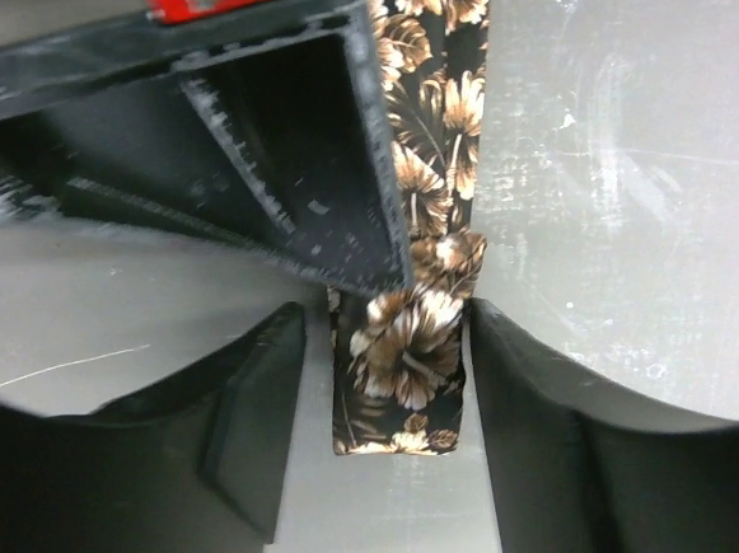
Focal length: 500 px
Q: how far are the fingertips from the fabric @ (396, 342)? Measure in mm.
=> 17 mm
